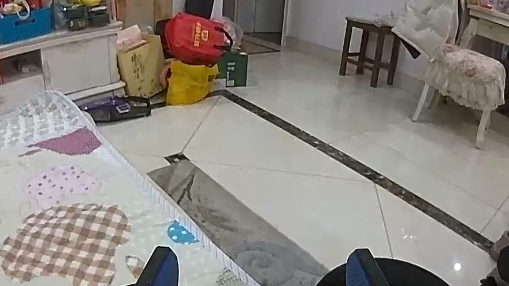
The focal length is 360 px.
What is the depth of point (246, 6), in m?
3.84
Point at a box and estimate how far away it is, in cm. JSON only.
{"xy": [14, 29], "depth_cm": 127.3}
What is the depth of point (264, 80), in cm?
245.5
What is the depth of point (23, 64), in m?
1.46
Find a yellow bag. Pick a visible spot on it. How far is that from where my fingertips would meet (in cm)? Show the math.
Where the fingertips would meet: pixel (261, 264), depth ~ 13.1 cm
Yellow bag: pixel (190, 81), depth ~ 188.5 cm
Forward = object depth - fingertip depth = 188.5 - 13.1 = 175.4 cm
Right of the fingertips ~ -38.7 cm
Down from the fingertips ~ -52.9 cm
Total distance = sqrt(forward**2 + right**2 + down**2) = sqrt(175.4**2 + (-38.7)**2 + (-52.9)**2) = 187.2 cm
